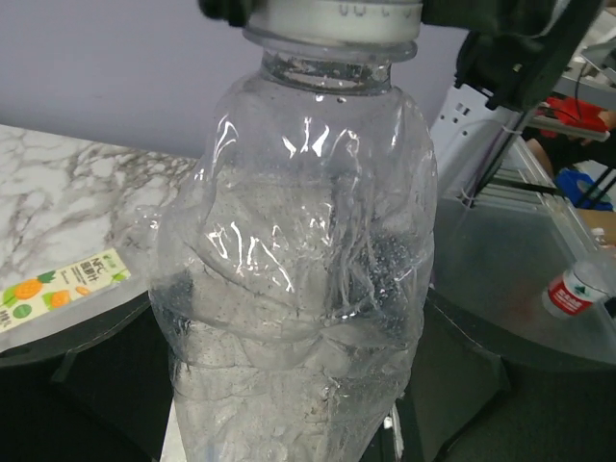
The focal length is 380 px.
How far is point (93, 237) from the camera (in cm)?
58.6
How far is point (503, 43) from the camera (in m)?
0.371
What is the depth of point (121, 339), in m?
0.092
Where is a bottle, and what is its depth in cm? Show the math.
Pixel: (587, 284)
Edge pixels: (572, 266), (593, 304)
Span in the image = sqrt((593 - 572)^2 + (304 - 266)^2) = 43 px
True span: about 6.8 cm
Distance from the camera = focal length * true span / span in the image = 380 * 6.8 / 43 = 60.1 cm
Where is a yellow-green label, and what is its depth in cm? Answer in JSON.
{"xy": [31, 298], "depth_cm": 41.4}
